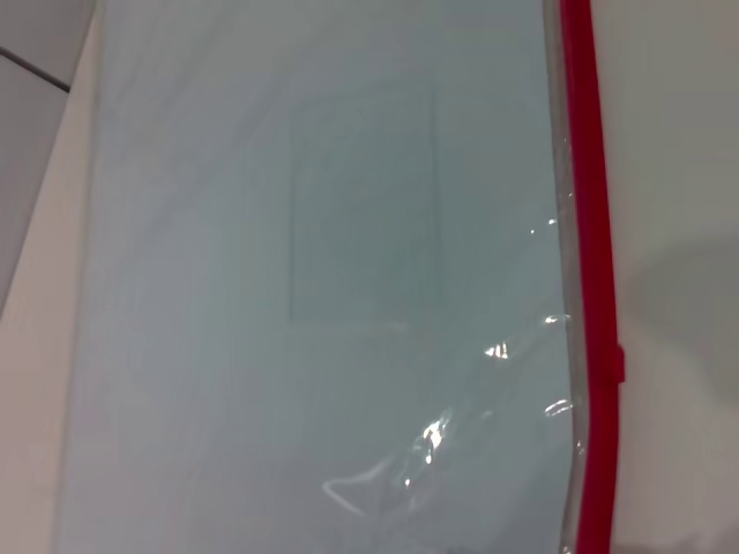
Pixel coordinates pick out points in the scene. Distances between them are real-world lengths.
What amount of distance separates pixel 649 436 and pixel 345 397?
0.103 meters

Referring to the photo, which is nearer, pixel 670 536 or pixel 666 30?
pixel 670 536

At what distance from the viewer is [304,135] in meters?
0.293

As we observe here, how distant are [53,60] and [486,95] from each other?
0.221 meters

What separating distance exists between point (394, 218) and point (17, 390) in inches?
7.90

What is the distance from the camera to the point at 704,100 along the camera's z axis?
0.228 metres

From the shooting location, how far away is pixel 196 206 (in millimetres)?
310

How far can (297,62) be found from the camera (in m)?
0.302

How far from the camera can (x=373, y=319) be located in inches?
10.29

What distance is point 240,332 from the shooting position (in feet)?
0.938

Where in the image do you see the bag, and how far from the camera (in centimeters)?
(313, 301), 27.4 centimeters

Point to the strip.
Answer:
(618, 365)

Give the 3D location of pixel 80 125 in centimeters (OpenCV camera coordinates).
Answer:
(-14.0, -7.7, 35.3)

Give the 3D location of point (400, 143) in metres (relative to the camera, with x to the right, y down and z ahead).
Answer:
(0.015, -0.053, 0.272)

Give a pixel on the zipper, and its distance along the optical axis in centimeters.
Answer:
(591,277), 23.0 centimeters

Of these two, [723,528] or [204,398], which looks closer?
[723,528]

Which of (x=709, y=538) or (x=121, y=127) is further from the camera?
(x=121, y=127)

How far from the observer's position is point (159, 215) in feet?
1.044

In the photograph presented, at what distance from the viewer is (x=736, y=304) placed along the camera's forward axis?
0.212m

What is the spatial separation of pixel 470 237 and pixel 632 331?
0.063m
